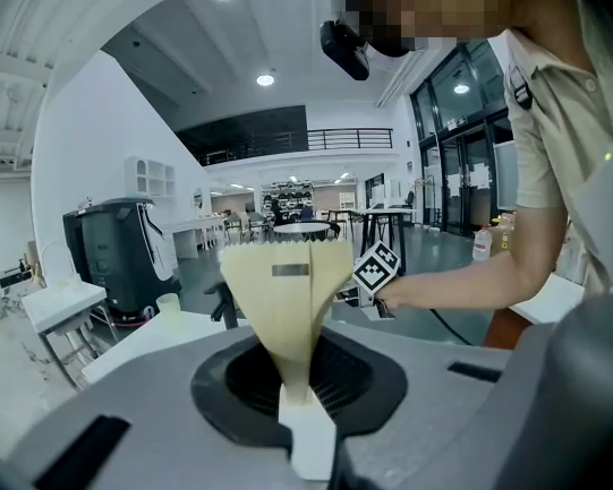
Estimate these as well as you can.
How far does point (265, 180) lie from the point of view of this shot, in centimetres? ~663.9 cm
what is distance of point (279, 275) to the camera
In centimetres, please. ~7.3 cm
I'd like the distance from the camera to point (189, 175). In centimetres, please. ~344.0 cm
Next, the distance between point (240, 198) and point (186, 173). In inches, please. ~253.4 in
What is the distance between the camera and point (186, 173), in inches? ~129.4 in
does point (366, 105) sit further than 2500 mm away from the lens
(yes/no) yes
